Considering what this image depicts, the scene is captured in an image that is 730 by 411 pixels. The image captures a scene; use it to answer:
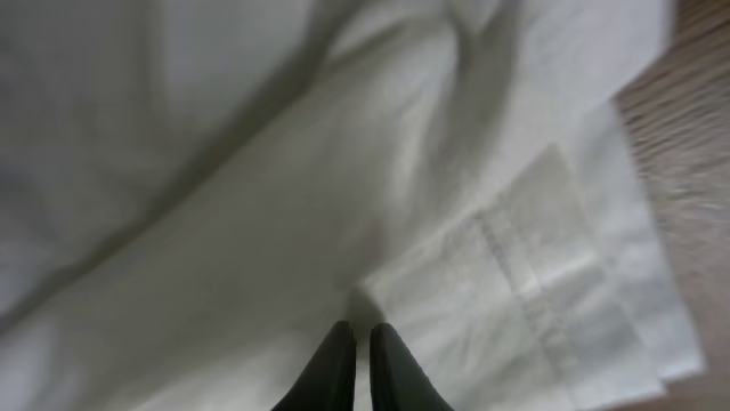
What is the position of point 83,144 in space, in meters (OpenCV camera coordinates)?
(-0.074, -0.016, 0.097)

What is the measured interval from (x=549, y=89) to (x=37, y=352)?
6.37 inches

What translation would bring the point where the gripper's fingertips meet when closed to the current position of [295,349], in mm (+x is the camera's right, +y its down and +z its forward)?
(-19, 7, 12)

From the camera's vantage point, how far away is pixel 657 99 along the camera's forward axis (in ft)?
0.25

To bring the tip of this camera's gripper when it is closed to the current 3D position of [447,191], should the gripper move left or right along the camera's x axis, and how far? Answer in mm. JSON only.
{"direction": "right", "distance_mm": 20}

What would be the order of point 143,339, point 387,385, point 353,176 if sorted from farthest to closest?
point 143,339, point 353,176, point 387,385

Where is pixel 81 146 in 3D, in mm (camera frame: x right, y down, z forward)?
(-75, -15, 98)

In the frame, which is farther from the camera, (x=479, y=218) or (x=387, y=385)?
(x=479, y=218)

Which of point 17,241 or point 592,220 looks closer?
point 592,220

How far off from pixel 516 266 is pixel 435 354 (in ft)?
0.11

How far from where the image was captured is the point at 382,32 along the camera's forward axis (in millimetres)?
77

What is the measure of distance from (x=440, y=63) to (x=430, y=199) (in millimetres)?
30

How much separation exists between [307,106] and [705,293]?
109 millimetres

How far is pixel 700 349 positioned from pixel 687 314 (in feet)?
0.04

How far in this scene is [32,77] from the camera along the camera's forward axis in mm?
92

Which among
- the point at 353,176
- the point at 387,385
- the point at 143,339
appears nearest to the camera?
the point at 387,385

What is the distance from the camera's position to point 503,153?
0.08 meters

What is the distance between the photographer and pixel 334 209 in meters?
0.09

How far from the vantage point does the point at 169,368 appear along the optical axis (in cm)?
11.0

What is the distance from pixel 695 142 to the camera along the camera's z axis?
0.08 meters

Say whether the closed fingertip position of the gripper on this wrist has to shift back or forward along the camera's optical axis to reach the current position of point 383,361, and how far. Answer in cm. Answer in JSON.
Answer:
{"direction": "back", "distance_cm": 2.3}

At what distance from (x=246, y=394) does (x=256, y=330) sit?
2.4cm

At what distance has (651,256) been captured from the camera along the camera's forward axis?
0.09 metres

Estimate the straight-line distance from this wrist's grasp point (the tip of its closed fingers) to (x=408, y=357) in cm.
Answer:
2.5

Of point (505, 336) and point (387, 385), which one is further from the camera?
point (505, 336)

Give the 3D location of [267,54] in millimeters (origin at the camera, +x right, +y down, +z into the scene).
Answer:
(-21, -33, 82)

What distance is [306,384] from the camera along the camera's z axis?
0.203 ft
